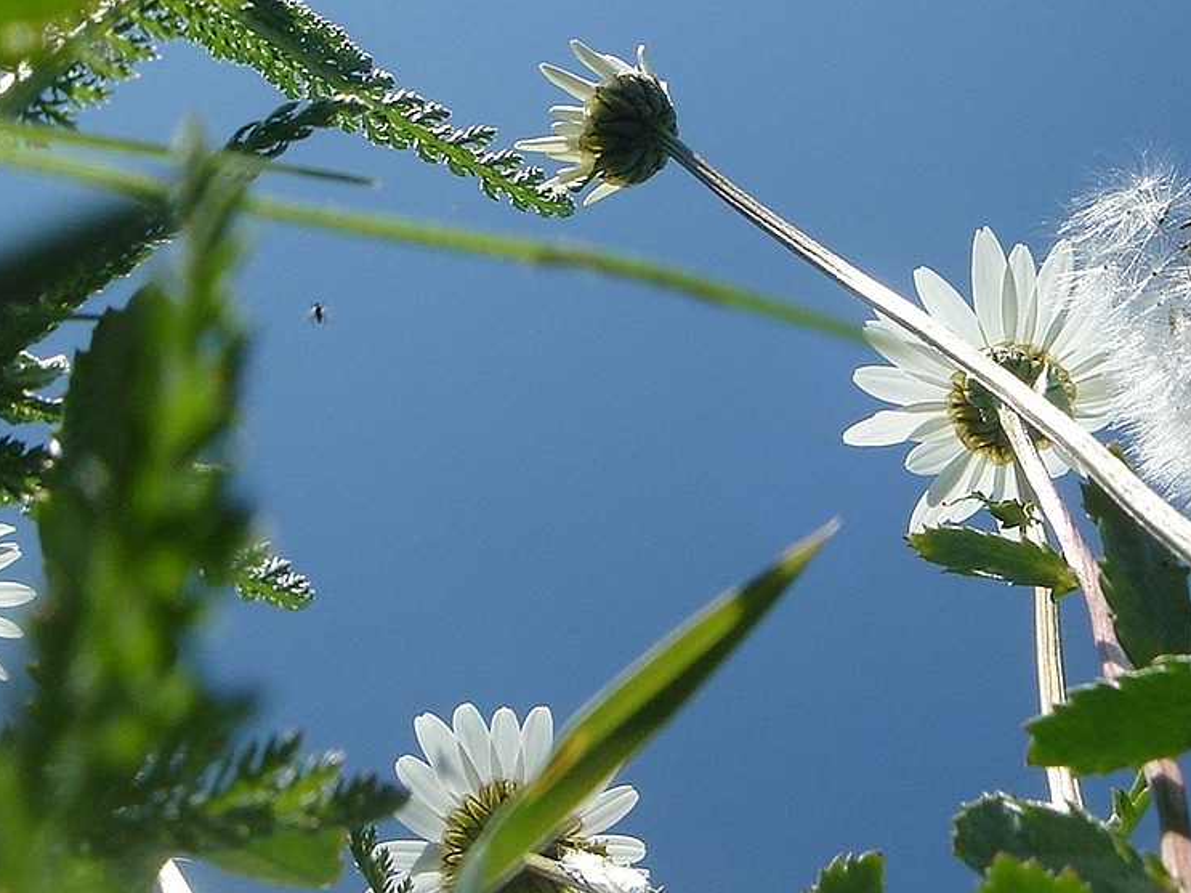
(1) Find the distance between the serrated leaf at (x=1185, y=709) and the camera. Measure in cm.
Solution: Around 19.5 cm.
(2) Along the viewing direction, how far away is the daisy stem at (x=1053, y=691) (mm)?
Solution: About 261 mm.
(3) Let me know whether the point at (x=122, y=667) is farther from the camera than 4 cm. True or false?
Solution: true
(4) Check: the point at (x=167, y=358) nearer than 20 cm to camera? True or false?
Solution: true
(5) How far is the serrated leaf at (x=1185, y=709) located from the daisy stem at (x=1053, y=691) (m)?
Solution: 0.068 m or so.
